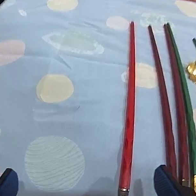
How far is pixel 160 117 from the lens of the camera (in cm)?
17.5

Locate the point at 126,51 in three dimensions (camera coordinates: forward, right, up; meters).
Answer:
(0.218, 0.033, 0.053)

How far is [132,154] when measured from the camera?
15.5 cm

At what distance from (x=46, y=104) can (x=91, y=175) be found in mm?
75

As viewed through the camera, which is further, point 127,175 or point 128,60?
point 128,60

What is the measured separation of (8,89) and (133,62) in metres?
0.131

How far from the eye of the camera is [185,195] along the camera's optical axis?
0.078 meters

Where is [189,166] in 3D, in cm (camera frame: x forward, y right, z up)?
(15.1, 8.0, -5.7)

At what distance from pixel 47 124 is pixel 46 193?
0.059 meters

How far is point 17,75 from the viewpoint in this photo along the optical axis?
19.2 cm

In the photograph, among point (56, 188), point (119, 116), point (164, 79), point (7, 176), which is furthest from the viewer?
point (164, 79)

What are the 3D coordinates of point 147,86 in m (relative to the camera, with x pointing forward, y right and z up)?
(0.194, 0.049, 0.012)

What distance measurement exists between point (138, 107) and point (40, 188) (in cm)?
11.0

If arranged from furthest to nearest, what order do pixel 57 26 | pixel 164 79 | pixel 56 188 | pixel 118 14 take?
pixel 118 14
pixel 57 26
pixel 164 79
pixel 56 188

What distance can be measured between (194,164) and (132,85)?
0.307 ft

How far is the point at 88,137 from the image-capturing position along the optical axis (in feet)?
0.529

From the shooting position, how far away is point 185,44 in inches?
9.22

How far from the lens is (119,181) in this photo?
14.3 cm

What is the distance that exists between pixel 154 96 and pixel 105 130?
6.0 cm

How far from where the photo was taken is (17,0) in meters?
0.278

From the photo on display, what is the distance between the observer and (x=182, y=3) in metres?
0.294

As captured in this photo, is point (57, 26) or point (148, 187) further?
point (57, 26)

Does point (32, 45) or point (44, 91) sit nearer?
point (44, 91)
